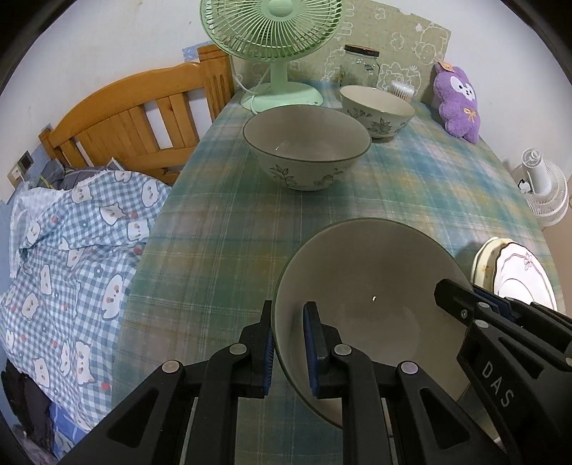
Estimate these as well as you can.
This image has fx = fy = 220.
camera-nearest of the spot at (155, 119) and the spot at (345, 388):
the spot at (345, 388)
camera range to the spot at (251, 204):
22.9 centimeters
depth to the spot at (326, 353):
7.3 centimeters
